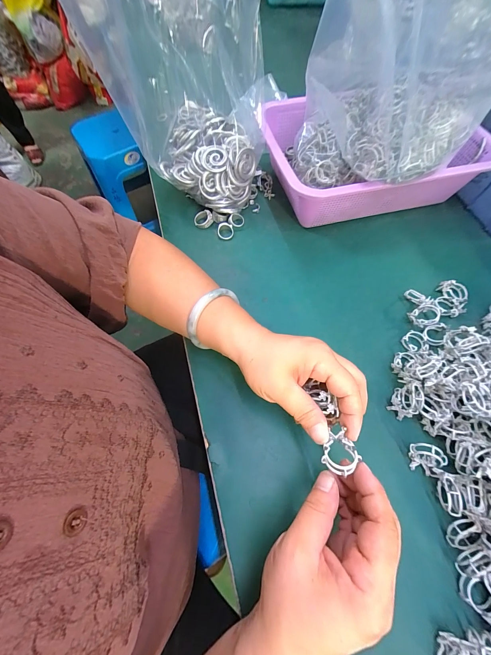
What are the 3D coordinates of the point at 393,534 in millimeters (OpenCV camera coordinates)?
(90, 125, 153)

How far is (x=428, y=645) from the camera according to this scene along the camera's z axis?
18.9cm

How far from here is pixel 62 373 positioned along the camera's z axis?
0.17 metres

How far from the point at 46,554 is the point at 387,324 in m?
0.36

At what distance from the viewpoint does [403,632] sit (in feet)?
0.63

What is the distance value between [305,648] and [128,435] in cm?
16.3

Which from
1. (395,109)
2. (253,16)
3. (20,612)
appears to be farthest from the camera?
(395,109)

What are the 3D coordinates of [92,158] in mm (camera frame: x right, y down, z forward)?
(-519, -573, 855)

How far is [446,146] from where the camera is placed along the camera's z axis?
291 mm

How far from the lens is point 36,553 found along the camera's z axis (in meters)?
0.13

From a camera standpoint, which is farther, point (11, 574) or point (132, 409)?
point (132, 409)

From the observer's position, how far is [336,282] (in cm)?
34.4

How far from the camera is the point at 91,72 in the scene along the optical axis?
1.55 meters

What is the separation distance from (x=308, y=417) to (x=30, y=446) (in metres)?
0.18

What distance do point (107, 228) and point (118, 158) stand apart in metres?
0.88

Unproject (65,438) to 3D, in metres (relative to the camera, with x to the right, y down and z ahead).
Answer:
(-0.114, 0.070, 0.159)

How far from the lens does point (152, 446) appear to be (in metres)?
0.22

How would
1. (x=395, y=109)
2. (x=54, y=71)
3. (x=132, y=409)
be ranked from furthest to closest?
(x=54, y=71), (x=395, y=109), (x=132, y=409)

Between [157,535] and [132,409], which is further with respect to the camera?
[157,535]

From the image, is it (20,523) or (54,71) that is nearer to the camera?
(20,523)

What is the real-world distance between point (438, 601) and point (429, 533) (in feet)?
0.14

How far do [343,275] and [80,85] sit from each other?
7.651ft

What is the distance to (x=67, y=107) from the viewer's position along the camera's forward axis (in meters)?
1.77
